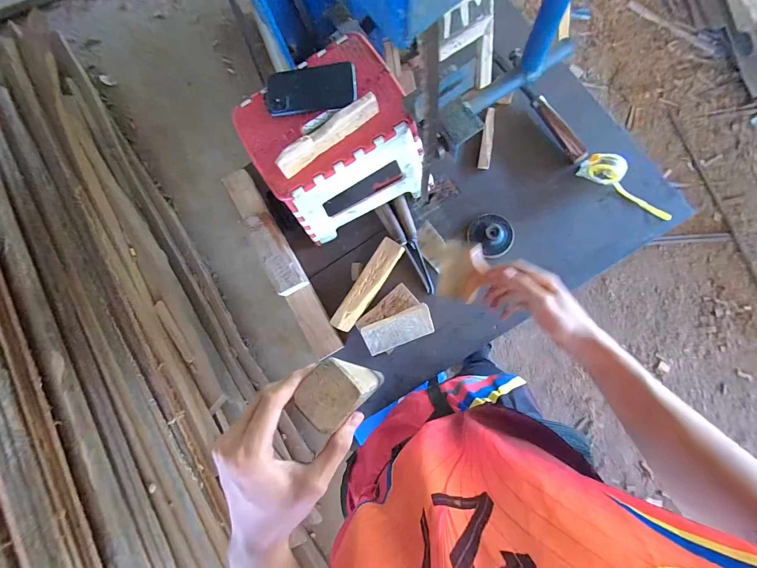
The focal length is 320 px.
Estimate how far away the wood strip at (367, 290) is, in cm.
66.5
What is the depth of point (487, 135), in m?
0.694
